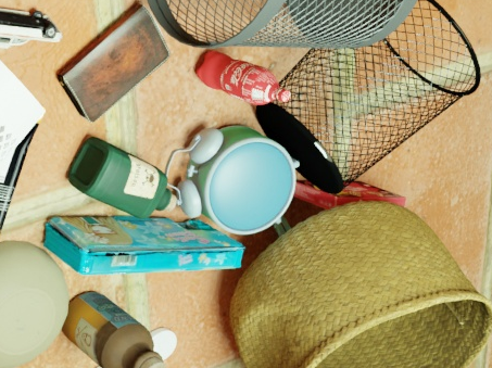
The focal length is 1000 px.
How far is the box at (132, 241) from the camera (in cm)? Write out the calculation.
Opposite edges: (44, 246), (244, 246)
Physical span ≈ 22.9 cm
Span in the image = 244 − 44 = 200 px
Distance = focal length × physical span / span in the image = 1000 × 22.9 / 200 = 114.5 cm
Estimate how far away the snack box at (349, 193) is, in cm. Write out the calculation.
Opposite edges: (294, 194), (405, 197)
Physical span ≈ 14.6 cm
Span in the image = √((405 − 294)² + (197 − 194)²) = 111 px
Distance = focal length × physical span / span in the image = 1000 × 14.6 / 111 = 131.5 cm
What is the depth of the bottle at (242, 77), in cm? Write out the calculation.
Opposite edges: (198, 61), (289, 100)
Physical span ≈ 11.1 cm
Span in the image = √((289 − 198)² + (100 − 61)²) = 99 px
Distance = focal length × physical span / span in the image = 1000 × 11.1 / 99 = 112.1 cm
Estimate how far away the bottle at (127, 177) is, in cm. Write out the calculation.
Opposite edges: (74, 157), (169, 205)
Physical span ≈ 12.0 cm
Span in the image = √((169 − 74)² + (205 − 157)²) = 106 px
Distance = focal length × physical span / span in the image = 1000 × 12.0 / 106 = 113.2 cm
